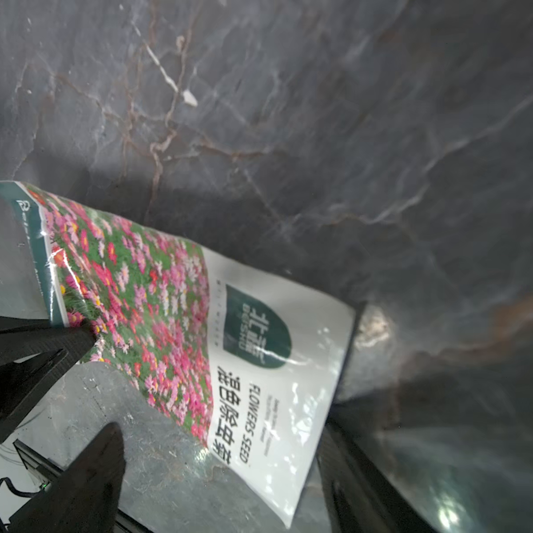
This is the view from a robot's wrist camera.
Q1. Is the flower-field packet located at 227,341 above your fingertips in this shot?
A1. Yes.

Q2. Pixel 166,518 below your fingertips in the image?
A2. Yes.

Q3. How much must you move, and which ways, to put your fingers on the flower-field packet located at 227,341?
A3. Right: 0.1 cm, up: 1.5 cm, forward: 2.5 cm.

